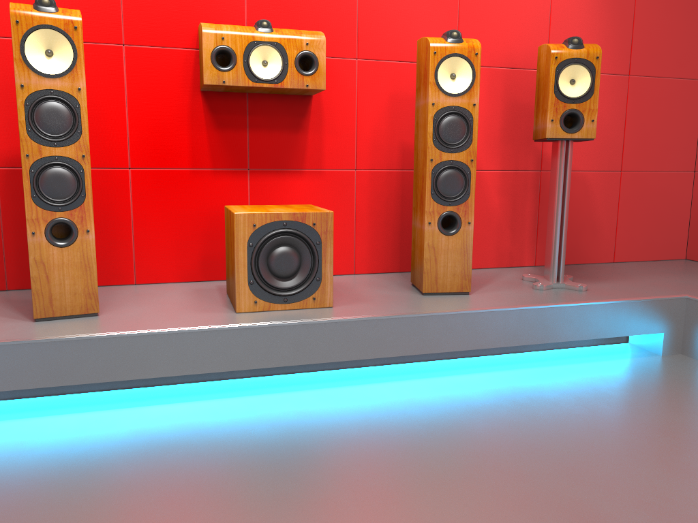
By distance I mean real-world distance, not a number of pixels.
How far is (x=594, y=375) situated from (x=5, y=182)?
2.43 m

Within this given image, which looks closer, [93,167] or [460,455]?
[460,455]

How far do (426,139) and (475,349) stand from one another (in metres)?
0.88

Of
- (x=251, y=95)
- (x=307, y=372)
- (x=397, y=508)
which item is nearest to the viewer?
(x=397, y=508)

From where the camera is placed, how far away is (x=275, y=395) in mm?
2060

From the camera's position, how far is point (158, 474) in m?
1.53

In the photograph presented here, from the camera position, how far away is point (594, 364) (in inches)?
94.8

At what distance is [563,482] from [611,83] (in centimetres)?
236

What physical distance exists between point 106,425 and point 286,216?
0.89 meters

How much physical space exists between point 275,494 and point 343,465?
22 centimetres

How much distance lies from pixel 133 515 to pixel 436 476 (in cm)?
73

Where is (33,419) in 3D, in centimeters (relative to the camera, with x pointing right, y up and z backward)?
(-96, -48, -185)

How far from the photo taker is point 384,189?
2.89 m

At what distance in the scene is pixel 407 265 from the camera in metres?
2.99

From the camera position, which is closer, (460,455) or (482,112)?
(460,455)

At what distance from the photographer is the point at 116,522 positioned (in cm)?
133

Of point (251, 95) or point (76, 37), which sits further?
point (251, 95)

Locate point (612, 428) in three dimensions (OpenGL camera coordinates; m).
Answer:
(0.80, -0.51, -1.83)

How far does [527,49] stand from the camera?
2989mm

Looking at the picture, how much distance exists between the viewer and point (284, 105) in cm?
269

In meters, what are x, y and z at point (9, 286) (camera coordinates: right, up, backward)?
(-1.40, -0.10, -2.49)

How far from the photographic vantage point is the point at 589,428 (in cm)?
182

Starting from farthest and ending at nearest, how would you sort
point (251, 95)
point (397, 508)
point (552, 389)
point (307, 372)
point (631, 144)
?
1. point (631, 144)
2. point (251, 95)
3. point (307, 372)
4. point (552, 389)
5. point (397, 508)
